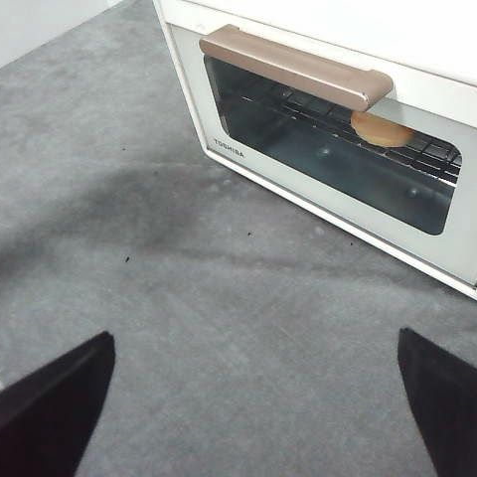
In the camera image, which side of the handle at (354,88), right or left, is the one farther from the gripper? Right
Does moving the handle to the image centre require increasing its x-coordinate? No
